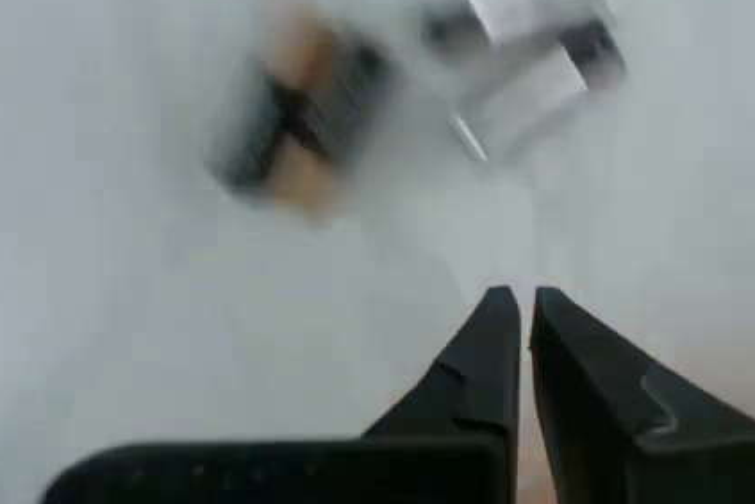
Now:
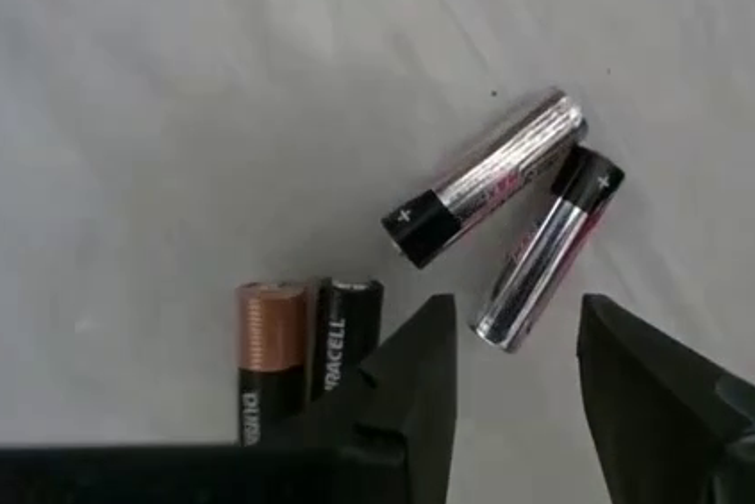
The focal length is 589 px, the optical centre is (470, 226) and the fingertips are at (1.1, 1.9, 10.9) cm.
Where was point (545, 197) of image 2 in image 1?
[551, 40]
